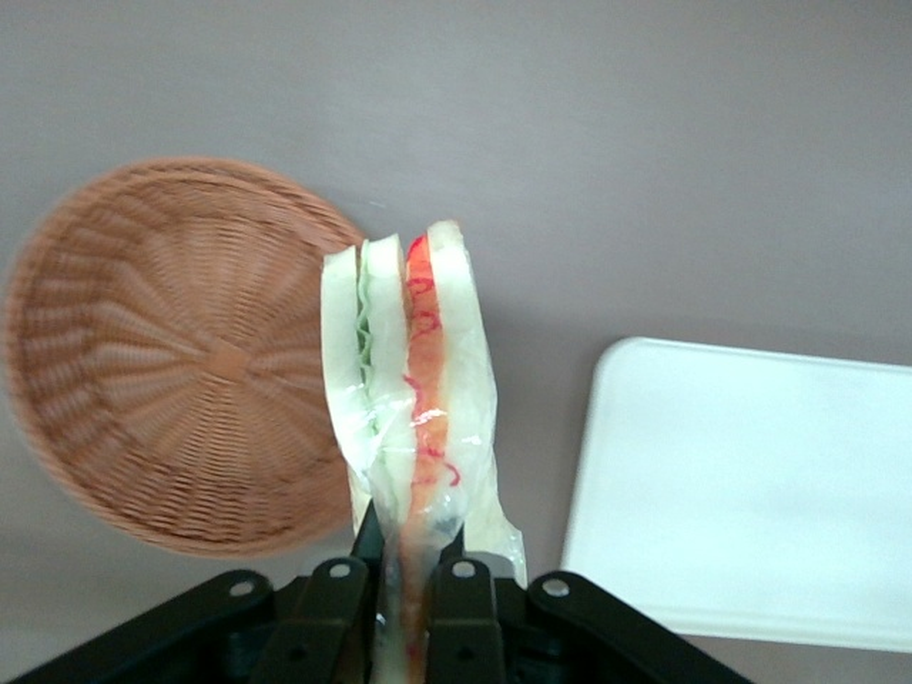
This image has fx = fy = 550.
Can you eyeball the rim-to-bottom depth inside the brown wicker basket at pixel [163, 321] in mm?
44
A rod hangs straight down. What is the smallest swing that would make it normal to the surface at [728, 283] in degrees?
0
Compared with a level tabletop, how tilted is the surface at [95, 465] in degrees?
56
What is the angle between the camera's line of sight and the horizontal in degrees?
78
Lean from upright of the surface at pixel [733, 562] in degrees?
90
